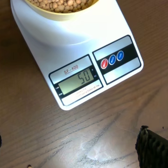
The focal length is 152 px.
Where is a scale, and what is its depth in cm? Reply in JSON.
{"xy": [74, 42], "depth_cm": 20.8}
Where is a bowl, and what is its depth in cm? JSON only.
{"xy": [60, 18], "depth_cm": 18.3}
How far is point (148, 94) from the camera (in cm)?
26.0
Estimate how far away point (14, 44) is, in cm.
23.2
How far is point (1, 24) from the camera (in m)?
0.23
